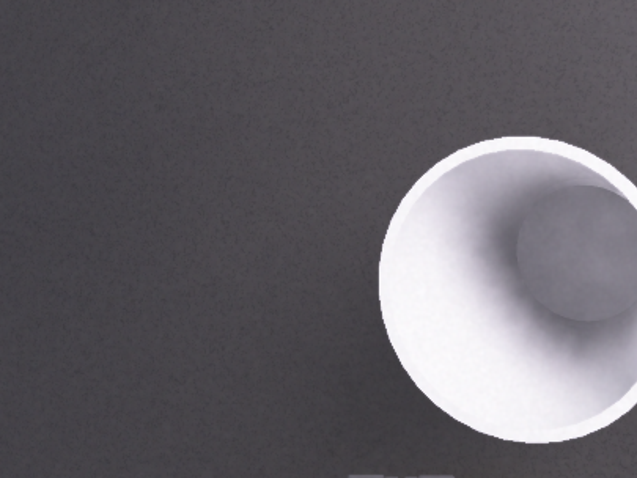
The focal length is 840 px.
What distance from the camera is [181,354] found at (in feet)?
1.20

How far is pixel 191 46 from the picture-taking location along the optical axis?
350mm

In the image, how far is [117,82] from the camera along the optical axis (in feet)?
1.21

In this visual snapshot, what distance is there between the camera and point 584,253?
278 mm

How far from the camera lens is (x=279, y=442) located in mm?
346

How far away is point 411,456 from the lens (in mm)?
319

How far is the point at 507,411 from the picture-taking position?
21.5 cm

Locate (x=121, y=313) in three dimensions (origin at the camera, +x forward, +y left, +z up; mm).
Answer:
(378, 85, -32)

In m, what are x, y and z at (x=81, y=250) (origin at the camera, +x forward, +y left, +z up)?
(0.386, 0.105, -0.005)

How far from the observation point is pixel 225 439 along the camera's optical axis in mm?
358

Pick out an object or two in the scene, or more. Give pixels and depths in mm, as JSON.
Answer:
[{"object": "cup", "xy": [529, 290], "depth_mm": 288}]
